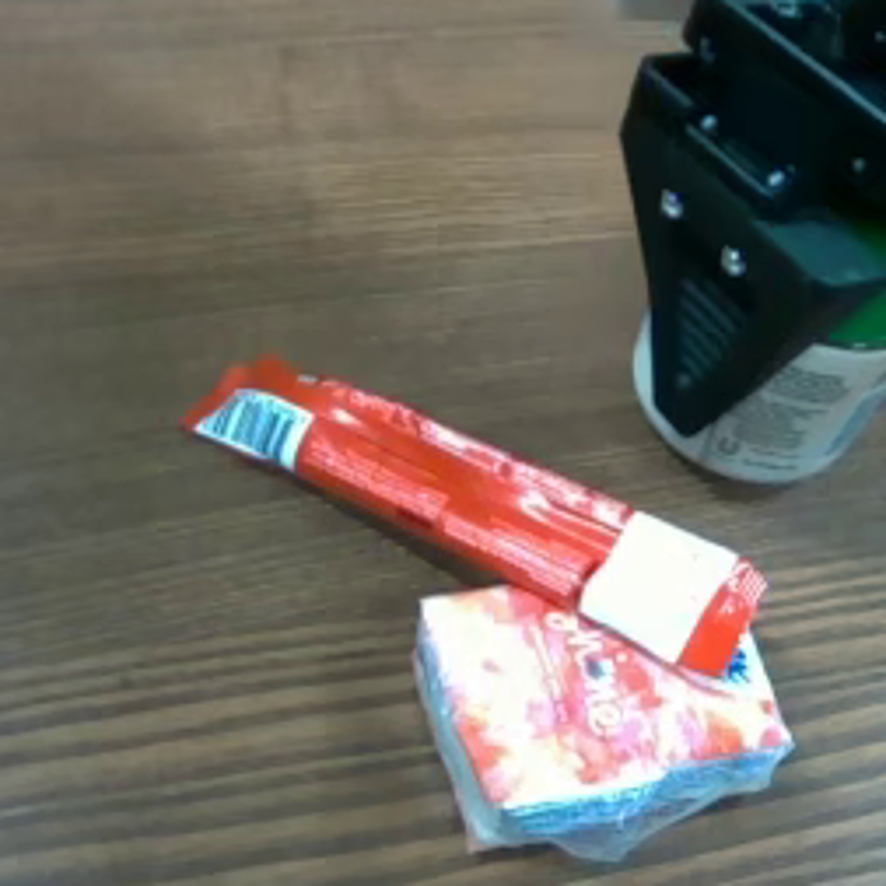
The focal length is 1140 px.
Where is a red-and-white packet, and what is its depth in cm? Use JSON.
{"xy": [607, 562], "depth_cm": 25.1}
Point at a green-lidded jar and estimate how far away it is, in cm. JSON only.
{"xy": [786, 432], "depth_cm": 29.1}
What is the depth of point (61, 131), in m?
0.344
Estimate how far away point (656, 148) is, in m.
0.246
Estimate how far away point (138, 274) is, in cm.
32.0
